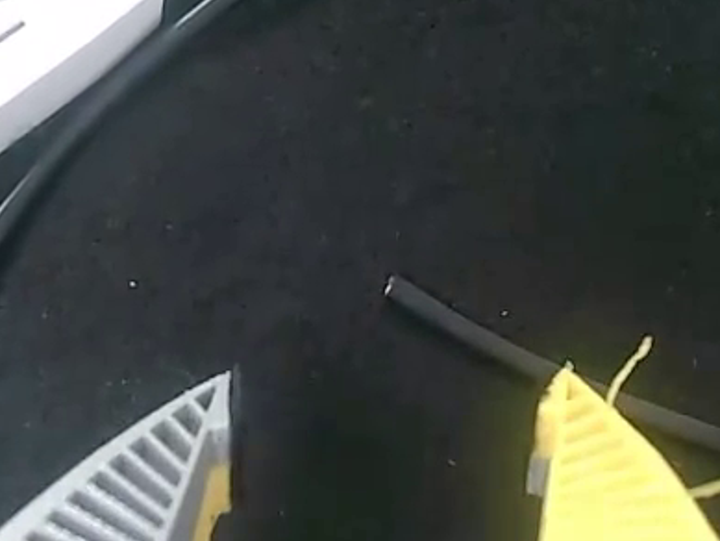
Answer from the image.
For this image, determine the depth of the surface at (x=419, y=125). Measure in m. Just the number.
0.175

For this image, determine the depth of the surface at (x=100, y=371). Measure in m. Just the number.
0.153

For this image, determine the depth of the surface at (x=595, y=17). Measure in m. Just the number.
0.188

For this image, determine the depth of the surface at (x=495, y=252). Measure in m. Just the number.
0.173

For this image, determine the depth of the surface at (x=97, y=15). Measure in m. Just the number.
0.145

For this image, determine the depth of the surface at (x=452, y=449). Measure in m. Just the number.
0.163

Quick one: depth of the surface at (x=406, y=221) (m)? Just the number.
0.170

